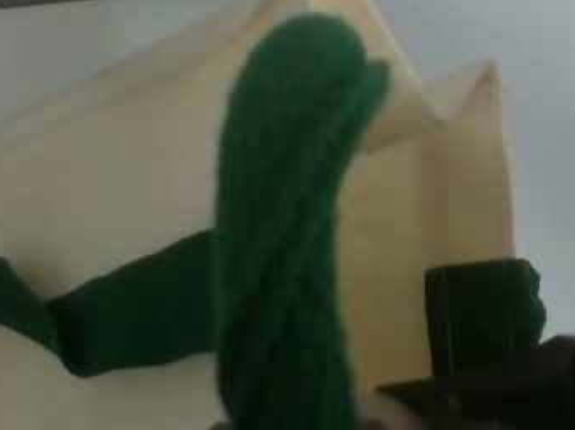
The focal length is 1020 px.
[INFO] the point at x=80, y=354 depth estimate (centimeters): 42.8
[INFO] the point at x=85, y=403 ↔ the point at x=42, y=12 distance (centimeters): 20.9
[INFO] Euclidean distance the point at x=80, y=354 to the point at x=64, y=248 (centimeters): 5.3
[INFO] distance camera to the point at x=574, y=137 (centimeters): 57.1
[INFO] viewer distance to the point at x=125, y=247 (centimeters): 43.8
